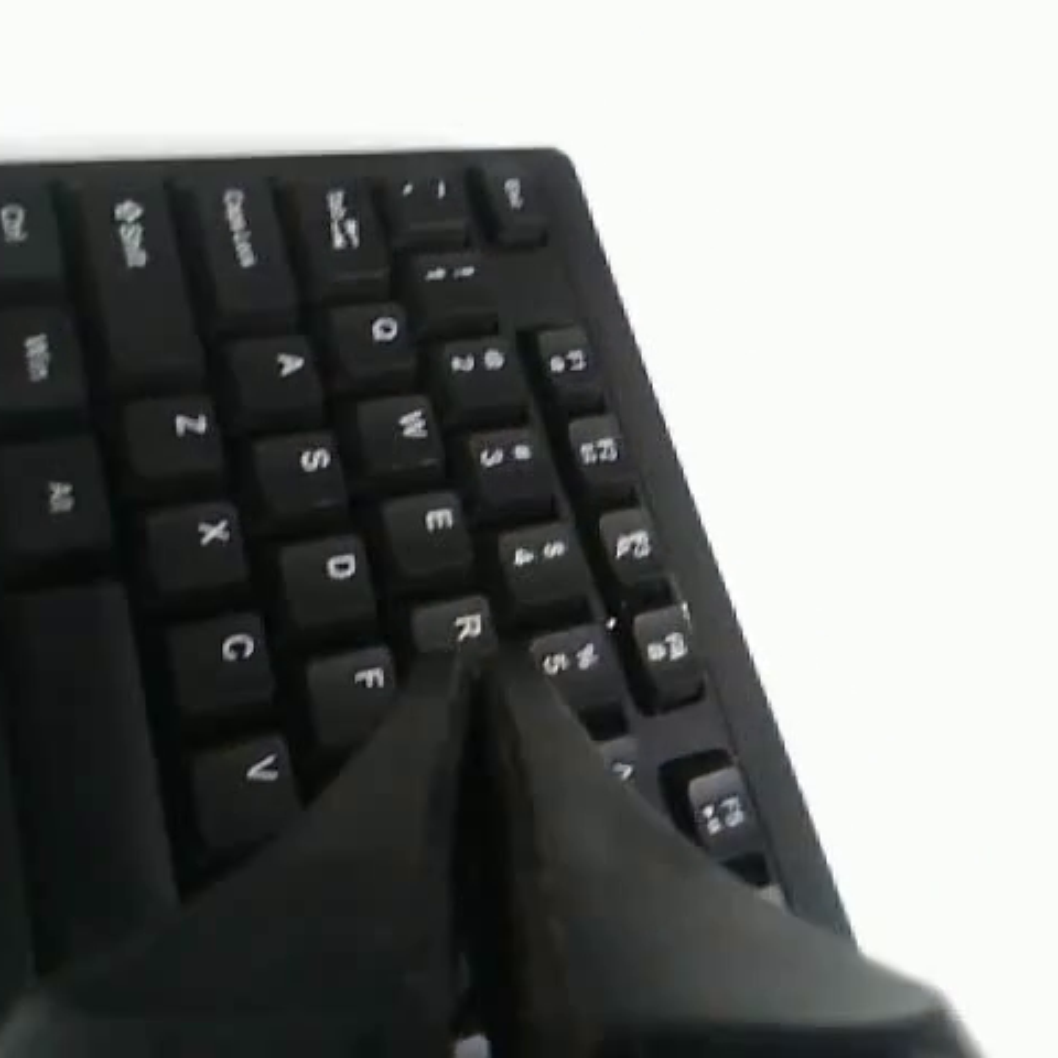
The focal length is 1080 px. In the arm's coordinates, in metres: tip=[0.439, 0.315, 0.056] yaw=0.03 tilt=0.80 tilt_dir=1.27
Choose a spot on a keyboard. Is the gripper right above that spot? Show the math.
Keyboard: at (201, 441)
Going straight down, the gripper lands at: (322, 837)
Error right in the picture: about -0.028 m
Error up in the picture: about 0.060 m
Picture right, in the arm's axes = (cos(yaw), sin(yaw)) = (cos(0.03), sin(0.03)) = (1.000, 0.030)
Picture up, in the arm's axes = (-sin(yaw), cos(yaw)) = (-0.030, 1.000)
Move = error right * picture right + error up * picture up = -0.028 * (1.000, 0.030) + 0.060 * (-0.030, 1.000) = (-0.030, 0.059) m
Goal = tip + move = (0.439, 0.315) + (-0.030, 0.059) = (0.409, 0.374) m
Distance to move = sqrt((-0.030)^2 + 0.059^2) = 0.066 m
Lined up (within 0.02 m)? 0.066 >= 0.02, so no
